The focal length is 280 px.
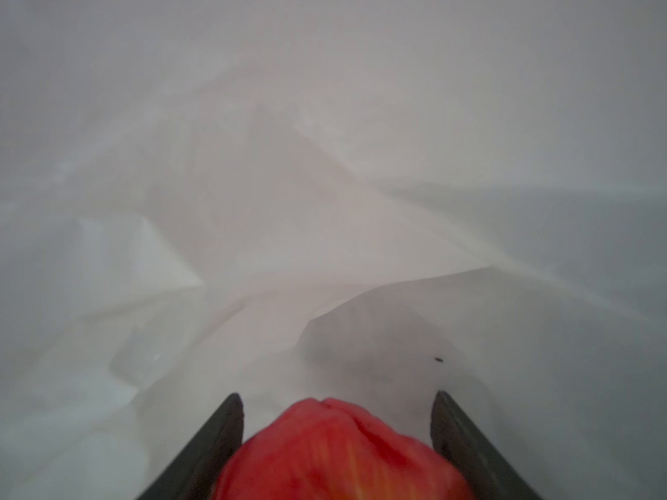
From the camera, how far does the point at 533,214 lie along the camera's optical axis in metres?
0.124

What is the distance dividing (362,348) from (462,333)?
4.8cm

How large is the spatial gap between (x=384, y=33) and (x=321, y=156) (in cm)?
9.3

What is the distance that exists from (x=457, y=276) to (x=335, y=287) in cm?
6.4

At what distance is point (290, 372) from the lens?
0.158 metres

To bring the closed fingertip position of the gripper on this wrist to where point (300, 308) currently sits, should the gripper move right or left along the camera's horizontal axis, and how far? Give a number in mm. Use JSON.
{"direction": "left", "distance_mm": 20}

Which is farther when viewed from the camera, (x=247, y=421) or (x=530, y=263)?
(x=247, y=421)

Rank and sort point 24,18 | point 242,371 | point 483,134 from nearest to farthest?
point 483,134 → point 242,371 → point 24,18

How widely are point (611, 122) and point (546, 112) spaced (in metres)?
0.025

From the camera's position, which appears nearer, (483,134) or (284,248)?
(483,134)

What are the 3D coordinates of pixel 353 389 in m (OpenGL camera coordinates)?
(0.010, -0.065, -0.140)

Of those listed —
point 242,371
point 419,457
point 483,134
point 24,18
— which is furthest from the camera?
point 24,18

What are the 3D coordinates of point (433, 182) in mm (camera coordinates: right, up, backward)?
(54, 34, -149)

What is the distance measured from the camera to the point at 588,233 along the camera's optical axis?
0.113 m

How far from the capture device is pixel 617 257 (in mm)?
107

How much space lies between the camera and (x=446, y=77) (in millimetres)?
162

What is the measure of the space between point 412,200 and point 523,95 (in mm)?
73

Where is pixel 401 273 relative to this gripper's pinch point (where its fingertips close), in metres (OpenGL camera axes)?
(0.035, 0.038, -0.049)

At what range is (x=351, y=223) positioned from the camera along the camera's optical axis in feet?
0.540

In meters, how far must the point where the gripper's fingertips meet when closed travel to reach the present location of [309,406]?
0.015

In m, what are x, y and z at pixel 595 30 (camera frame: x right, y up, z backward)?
(0.127, 0.099, -0.132)

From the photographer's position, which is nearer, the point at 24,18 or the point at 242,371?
the point at 242,371

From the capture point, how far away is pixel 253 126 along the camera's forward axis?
22.9cm

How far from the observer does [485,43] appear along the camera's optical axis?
0.156m

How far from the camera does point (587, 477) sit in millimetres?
97

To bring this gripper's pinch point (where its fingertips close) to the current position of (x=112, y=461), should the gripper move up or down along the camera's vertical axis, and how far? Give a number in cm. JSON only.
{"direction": "down", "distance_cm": 9.1}

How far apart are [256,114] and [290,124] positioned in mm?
41
